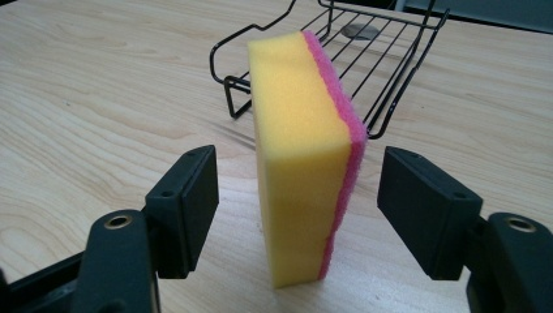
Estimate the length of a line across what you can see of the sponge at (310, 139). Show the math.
Actual size ≈ 12.2 cm
Edge pixels: (303, 32), (320, 278)
Size in pixels = √((320 − 303)² + (278 − 32)²) = 247 px
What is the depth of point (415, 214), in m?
0.081
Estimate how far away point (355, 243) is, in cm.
17.1
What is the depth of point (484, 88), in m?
0.274
